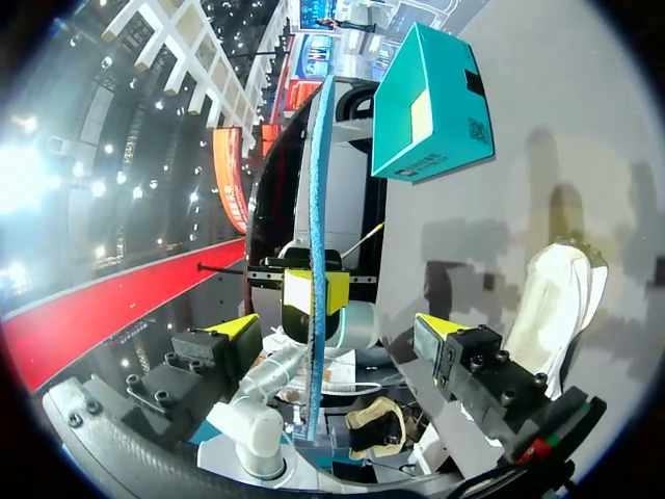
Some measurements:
Under 0.04m from the camera, the surface at <452, 369>?
No
Given the surface at <296, 207> and the surface at <487, 300>, return the one farther from the camera.
The surface at <296, 207>
Estimate, in the real 3D scene, the distance from the surface at <452, 369> to the surface at <405, 235>.
0.676m
What is the depth value of the surface at <287, 143>?
2.479m
